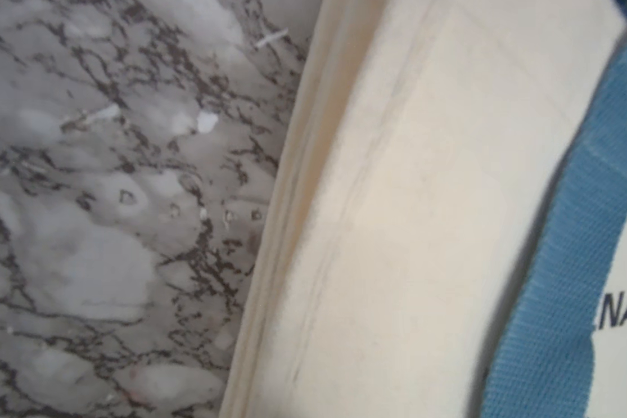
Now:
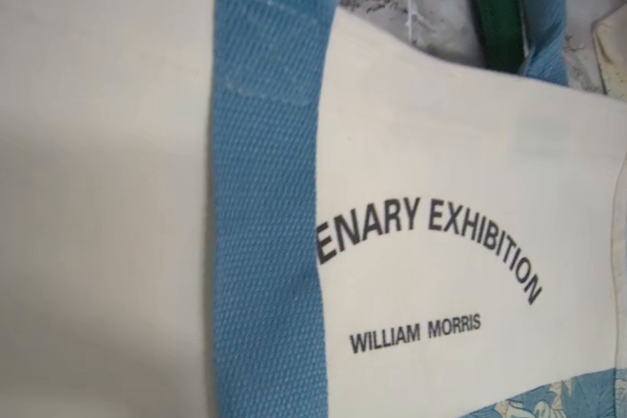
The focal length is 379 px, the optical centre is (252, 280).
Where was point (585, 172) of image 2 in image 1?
out of view
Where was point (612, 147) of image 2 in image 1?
out of view
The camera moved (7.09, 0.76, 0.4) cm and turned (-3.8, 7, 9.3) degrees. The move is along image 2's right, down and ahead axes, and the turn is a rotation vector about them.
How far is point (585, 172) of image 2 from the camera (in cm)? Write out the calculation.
Match in image 1: out of view, so can't triangulate
Depth by eye ~ 20.8 cm
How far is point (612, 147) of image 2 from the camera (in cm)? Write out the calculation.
Match in image 1: out of view, so can't triangulate
Depth by eye ~ 22.9 cm
